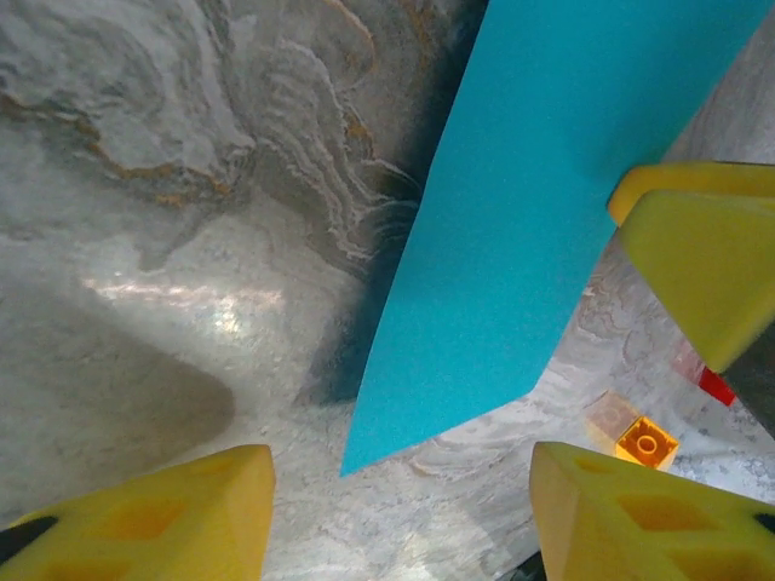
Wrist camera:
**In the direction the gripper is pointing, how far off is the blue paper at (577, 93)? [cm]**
4.0

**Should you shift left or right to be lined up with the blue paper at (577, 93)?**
right

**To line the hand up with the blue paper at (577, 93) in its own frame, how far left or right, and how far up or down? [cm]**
right 3.7, up 6.6

